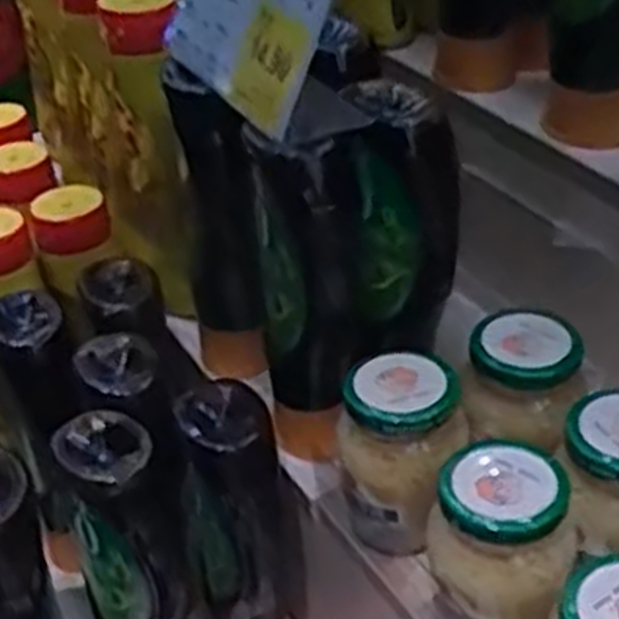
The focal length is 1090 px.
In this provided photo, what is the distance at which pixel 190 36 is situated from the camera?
61.4 cm

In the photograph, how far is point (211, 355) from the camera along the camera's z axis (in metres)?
0.726

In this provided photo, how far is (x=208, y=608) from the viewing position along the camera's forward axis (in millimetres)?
656

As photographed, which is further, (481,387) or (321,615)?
(321,615)

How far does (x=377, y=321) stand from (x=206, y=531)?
0.518 feet

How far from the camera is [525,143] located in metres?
0.646

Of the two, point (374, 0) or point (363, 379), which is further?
point (374, 0)

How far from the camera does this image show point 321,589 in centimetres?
71.3

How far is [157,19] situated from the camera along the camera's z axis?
2.162ft

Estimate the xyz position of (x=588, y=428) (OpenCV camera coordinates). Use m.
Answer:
(0.135, 0.057, 0.521)

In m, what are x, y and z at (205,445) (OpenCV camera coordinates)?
(-0.057, 0.075, 0.602)

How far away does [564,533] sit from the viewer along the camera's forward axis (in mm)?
499

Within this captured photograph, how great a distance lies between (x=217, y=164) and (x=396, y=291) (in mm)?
126

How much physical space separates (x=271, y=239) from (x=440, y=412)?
0.418 ft

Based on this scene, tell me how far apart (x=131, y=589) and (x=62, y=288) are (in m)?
0.262

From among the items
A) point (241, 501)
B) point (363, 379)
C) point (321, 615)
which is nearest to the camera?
point (363, 379)

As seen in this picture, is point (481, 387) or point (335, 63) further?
point (335, 63)

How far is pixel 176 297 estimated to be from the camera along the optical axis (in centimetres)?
76.9

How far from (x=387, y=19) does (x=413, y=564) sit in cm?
38.4

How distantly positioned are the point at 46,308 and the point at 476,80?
1.044 feet

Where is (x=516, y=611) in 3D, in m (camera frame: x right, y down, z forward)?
(0.095, 0.140, 0.498)

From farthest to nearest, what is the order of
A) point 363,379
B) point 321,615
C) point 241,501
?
1. point 321,615
2. point 241,501
3. point 363,379

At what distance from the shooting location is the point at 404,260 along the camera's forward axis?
0.607m
